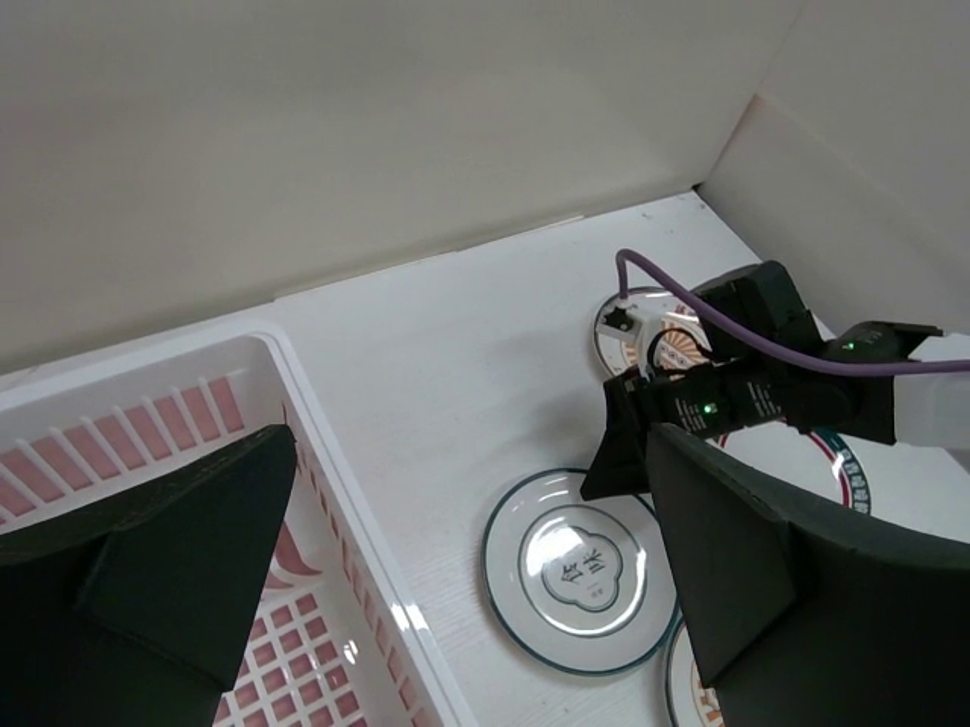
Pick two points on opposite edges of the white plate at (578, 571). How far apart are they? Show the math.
True span ~ 18.1 cm
Edges: (550, 471), (603, 674)
Apparent span = sqrt((603 - 550)**2 + (674 - 471)**2) = 210 px
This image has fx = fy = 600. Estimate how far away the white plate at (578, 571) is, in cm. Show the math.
Depth = focal length * true span / apparent span = 600 * 18.1 / 210 = 51.7 cm
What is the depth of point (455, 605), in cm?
49.5
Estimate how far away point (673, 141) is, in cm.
78.6
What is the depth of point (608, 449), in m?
0.515
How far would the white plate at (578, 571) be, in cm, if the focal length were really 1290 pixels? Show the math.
Depth = focal length * true span / apparent span = 1290 * 18.1 / 210 = 111.2 cm
